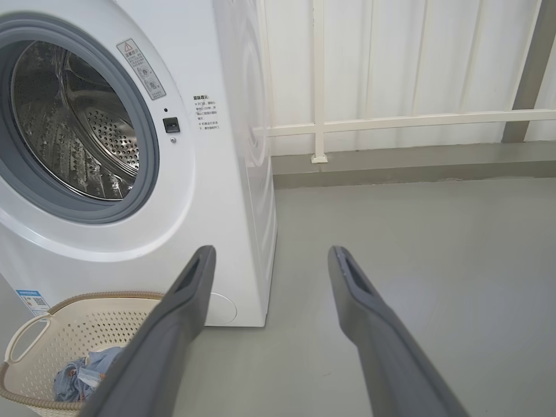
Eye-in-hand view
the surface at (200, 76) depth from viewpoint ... 355 mm.
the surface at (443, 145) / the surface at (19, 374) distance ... 1551 mm.
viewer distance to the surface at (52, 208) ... 494 mm.
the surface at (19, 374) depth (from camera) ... 447 mm.
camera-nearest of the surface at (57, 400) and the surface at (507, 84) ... The surface at (57, 400).
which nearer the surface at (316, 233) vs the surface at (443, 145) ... The surface at (316, 233).
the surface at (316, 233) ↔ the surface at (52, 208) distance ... 684 mm.
